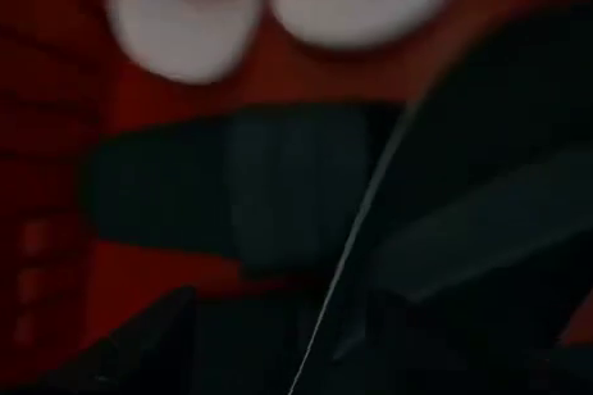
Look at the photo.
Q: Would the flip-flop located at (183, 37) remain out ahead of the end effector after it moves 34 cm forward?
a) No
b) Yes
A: a
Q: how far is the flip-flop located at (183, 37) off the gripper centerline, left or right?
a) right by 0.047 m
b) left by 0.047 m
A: b
